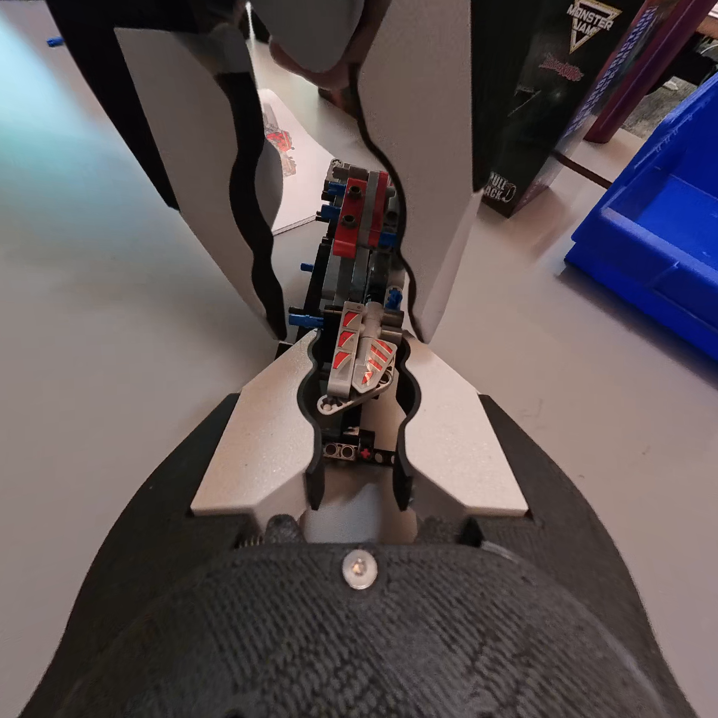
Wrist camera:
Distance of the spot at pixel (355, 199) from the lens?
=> ~11.8 cm
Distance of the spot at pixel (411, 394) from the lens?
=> ~10.0 cm
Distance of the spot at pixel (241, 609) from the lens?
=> ~4.5 cm
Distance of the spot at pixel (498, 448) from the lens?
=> ~7.5 cm
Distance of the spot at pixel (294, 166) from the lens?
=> ~27.5 cm
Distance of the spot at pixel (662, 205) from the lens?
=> ~32.8 cm
